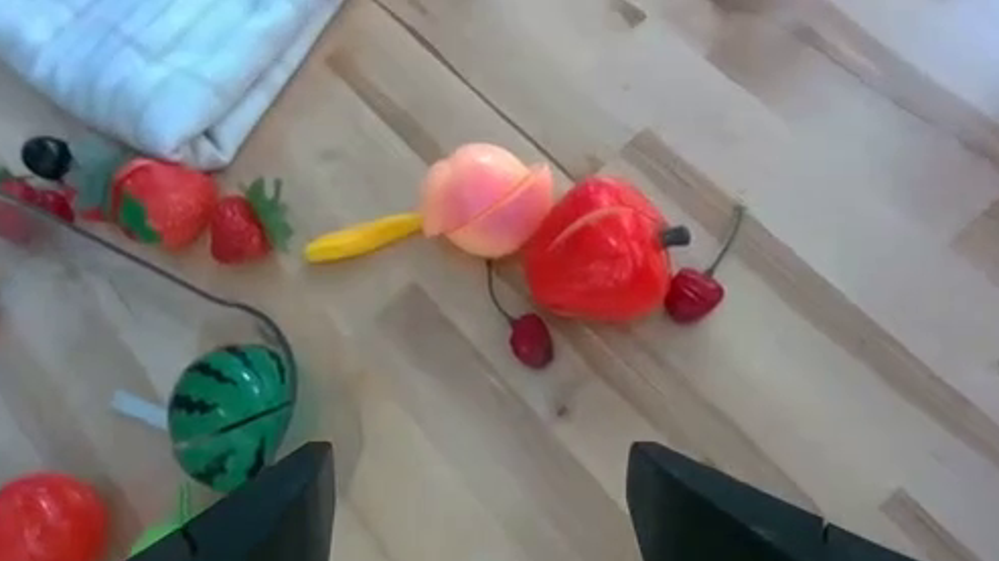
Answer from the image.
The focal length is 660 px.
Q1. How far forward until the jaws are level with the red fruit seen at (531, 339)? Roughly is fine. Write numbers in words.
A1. one hundred seventy-six millimetres

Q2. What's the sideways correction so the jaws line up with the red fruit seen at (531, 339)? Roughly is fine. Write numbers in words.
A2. thirty millimetres to the right

